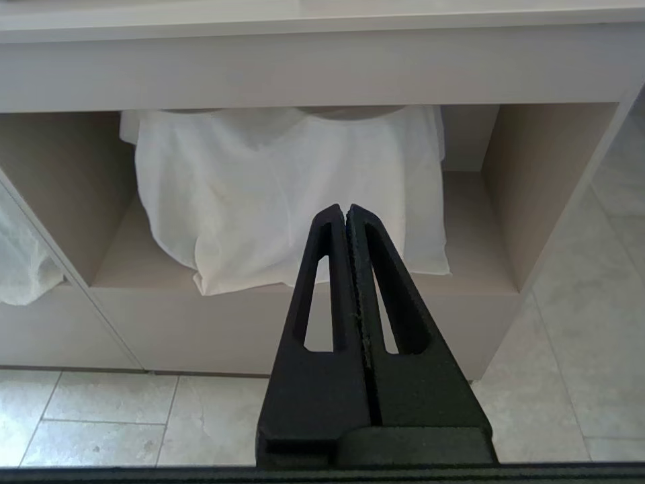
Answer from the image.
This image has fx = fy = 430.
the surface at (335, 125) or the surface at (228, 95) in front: the surface at (228, 95)
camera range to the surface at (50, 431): 41.7 in
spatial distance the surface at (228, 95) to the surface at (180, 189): 11.2 in
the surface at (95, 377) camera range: 44.8 in
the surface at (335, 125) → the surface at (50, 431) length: 40.7 in
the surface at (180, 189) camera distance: 29.6 in
